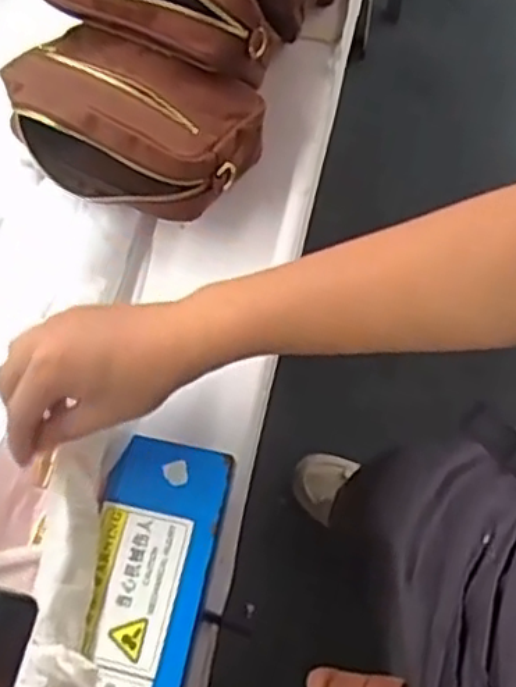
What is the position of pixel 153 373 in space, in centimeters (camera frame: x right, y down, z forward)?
(-5.8, 1.4, 46.0)

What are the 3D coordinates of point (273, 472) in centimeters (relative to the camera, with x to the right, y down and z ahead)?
(2.5, 19.7, 133.1)

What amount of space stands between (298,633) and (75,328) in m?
0.94

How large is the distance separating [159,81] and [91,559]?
0.33 m

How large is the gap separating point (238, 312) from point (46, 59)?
0.29m

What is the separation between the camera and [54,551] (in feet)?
1.69

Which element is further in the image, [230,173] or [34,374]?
[230,173]

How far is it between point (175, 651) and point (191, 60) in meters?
0.41

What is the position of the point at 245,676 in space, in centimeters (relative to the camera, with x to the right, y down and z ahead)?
(-1.8, 48.0, 126.5)

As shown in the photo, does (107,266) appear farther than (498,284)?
Yes

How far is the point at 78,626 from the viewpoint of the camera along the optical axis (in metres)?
0.50

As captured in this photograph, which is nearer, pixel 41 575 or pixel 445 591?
pixel 41 575

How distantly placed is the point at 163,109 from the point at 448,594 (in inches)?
15.37

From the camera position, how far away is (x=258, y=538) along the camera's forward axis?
4.320ft

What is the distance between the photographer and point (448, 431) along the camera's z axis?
1283 millimetres

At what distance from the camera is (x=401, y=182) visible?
2200 millimetres

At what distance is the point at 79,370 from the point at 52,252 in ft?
0.59

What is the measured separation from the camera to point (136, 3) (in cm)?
57.6

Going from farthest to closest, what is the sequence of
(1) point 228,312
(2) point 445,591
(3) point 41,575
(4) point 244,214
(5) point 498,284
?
1. (4) point 244,214
2. (2) point 445,591
3. (3) point 41,575
4. (1) point 228,312
5. (5) point 498,284

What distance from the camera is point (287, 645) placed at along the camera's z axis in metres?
1.28

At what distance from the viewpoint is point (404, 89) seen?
1949mm

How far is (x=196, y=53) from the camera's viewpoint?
587 millimetres

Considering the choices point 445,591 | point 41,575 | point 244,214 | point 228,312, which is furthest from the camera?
point 244,214
